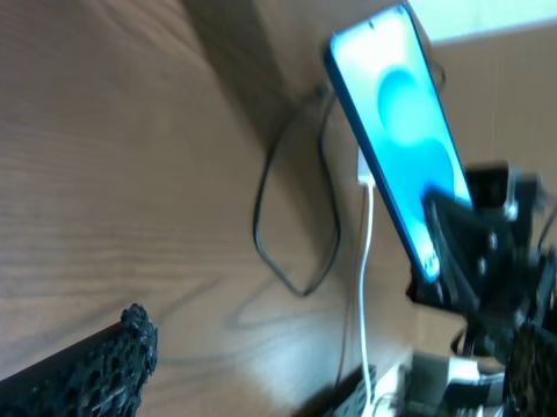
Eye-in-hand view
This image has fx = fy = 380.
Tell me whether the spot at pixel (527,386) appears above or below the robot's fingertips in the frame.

The spot at pixel (527,386) appears below the robot's fingertips in the frame.

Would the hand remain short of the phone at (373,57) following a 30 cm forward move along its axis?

Nope

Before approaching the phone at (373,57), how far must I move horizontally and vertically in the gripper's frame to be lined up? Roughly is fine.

Move 2 cm right and 6 cm up.

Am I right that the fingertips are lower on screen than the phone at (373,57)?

Yep.

